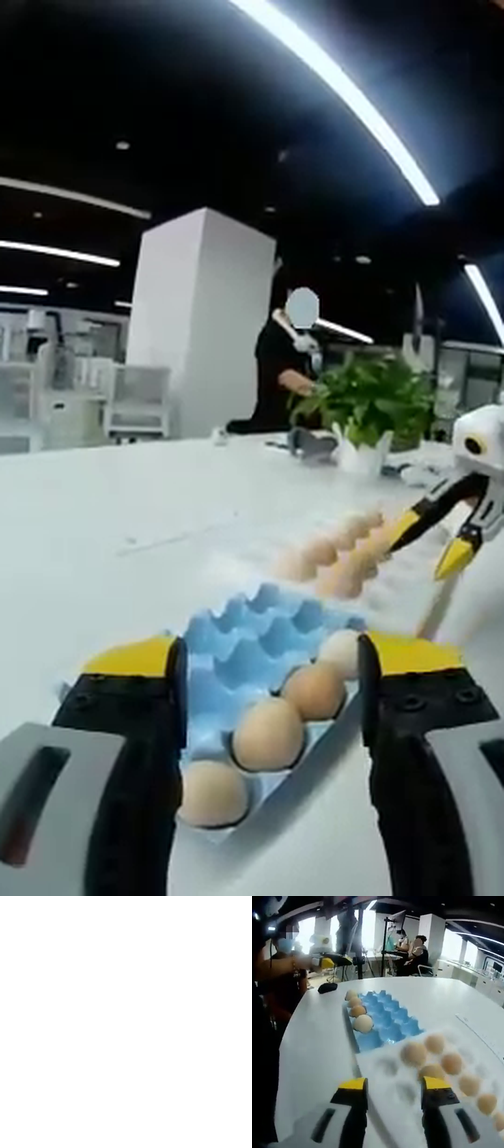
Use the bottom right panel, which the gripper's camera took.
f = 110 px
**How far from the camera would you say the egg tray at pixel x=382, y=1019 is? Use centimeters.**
26.9 centimeters.

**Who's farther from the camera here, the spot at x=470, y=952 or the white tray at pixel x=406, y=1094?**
The spot at x=470, y=952.

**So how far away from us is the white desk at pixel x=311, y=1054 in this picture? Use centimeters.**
21.3 centimeters.

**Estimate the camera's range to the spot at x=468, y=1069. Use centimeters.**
13.6 centimeters.

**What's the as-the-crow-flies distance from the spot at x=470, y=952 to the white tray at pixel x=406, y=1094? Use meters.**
7.344 meters.

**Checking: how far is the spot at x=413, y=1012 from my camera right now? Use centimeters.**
33.7 centimeters.

